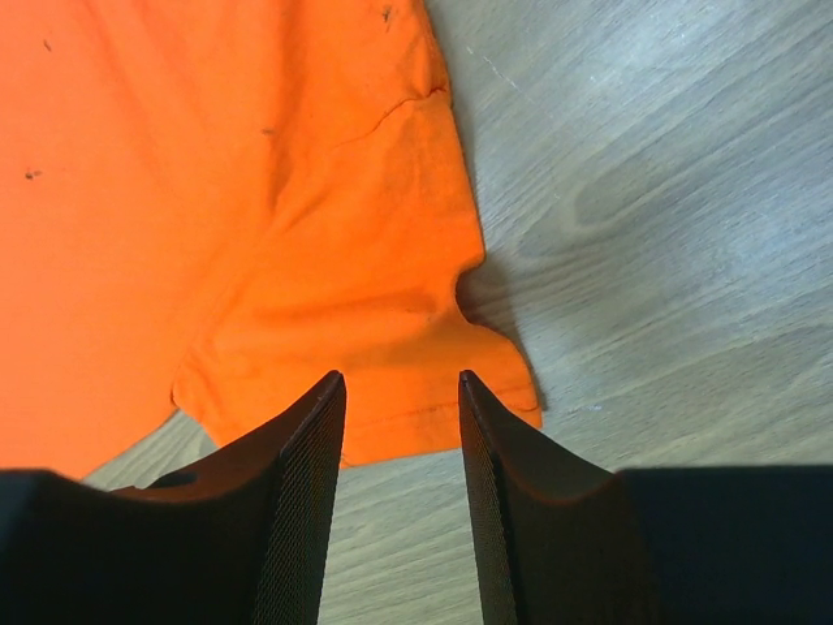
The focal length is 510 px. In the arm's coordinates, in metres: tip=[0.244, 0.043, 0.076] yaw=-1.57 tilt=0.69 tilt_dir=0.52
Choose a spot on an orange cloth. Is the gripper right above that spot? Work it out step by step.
Orange cloth: pixel (241, 220)
Where the gripper would land: (458, 327)
Gap right in the image ≈ -0.101 m
Gap up in the image ≈ 0.038 m
Image right, in the arm's axes = (cos(yaw), sin(yaw)) = (cos(-1.57), sin(-1.57)) = (0.001, -1.000)
Image up, in the arm's axes = (-sin(yaw), cos(yaw)) = (1.000, 0.001)
Move = gap right × image right + gap up × image up = -0.101 × (0.001, -1.000) + 0.038 × (1.000, 0.001) = (0.038, 0.101) m
Goal = tip + move = (0.244, 0.043) + (0.038, 0.101) = (0.282, 0.144) m
Length of the move = √(0.038² + 0.101²) = 0.108 m
Lined up (within 0.02 m)? 0.108 ≥ 0.02, so no
